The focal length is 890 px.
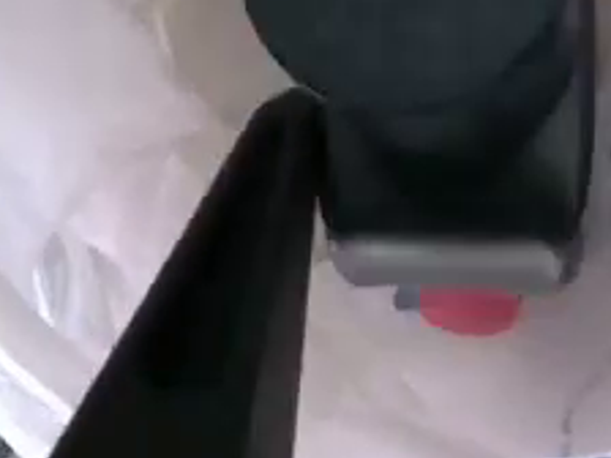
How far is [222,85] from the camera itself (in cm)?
20.8

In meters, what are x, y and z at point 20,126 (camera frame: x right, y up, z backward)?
(-0.052, 0.020, -0.177)

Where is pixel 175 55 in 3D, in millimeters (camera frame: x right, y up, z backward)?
(-29, 40, -209)

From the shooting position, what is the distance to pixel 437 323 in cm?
17.8

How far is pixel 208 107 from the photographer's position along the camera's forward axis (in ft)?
0.675

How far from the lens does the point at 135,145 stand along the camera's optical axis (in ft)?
0.620

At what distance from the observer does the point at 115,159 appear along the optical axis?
0.607ft

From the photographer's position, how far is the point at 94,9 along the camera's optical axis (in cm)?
20.1

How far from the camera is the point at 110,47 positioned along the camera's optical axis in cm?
19.9

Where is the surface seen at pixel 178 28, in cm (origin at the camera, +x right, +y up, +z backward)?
(-2.8, 4.6, -20.9)

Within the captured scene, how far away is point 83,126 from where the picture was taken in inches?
7.27

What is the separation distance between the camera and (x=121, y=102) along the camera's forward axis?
19.3 centimetres
